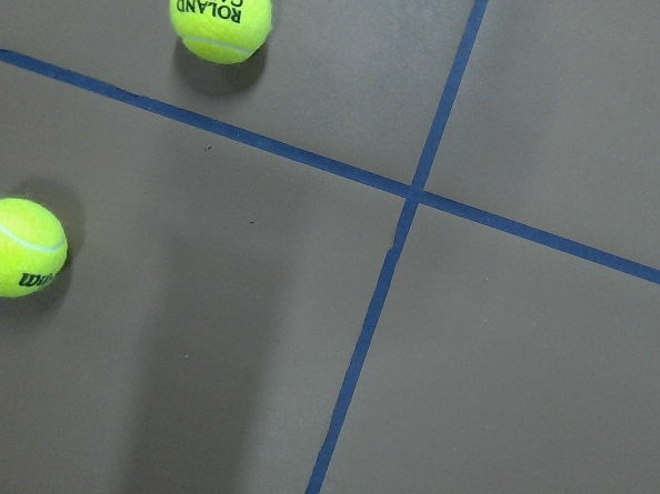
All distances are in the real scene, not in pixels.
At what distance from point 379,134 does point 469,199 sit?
0.275 ft

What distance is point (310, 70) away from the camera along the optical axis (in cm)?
38.9

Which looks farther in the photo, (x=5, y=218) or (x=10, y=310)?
(x=10, y=310)

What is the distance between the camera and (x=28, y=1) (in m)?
0.39

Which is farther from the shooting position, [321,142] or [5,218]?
[321,142]

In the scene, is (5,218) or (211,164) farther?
(211,164)

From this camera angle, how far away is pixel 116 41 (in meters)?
0.39

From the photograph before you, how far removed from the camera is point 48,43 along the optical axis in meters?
0.39

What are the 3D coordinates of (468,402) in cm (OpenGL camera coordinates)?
(10.5, -11.8, -38.7)

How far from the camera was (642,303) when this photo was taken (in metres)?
0.39

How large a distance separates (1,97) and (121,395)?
0.801 ft

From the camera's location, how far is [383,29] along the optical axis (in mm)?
388

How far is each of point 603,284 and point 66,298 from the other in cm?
40.7

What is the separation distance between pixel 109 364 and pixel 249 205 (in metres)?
0.16

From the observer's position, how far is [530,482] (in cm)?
38.7

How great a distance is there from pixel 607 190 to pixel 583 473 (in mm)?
216

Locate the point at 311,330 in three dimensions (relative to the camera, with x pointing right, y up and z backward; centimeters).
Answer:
(-1.4, -6.3, -38.9)

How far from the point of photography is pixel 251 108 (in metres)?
0.39

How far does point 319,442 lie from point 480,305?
15.9 centimetres

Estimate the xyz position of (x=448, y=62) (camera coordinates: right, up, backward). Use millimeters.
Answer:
(90, 140, -388)

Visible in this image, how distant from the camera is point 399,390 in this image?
38.8 cm
